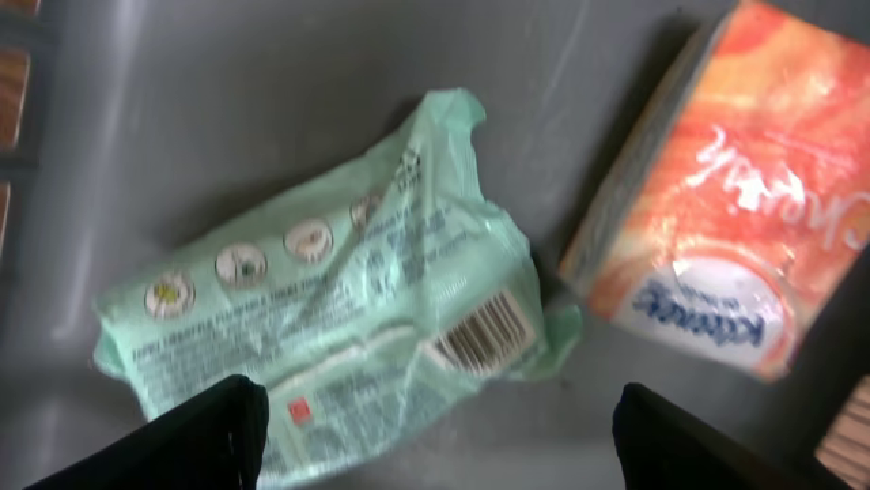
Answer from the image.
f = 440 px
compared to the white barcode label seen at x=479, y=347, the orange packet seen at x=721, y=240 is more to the right in this shot.
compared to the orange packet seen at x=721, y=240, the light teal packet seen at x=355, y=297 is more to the left in this shot.
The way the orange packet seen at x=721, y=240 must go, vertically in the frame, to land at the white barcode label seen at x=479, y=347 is down.
